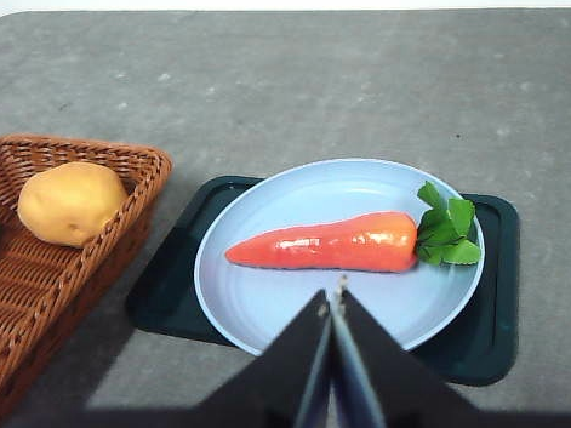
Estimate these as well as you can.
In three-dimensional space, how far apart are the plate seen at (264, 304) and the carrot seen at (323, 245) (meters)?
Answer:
0.057 m
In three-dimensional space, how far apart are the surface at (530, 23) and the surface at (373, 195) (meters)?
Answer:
0.373 m
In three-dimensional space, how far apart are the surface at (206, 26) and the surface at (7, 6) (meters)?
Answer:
0.389 m
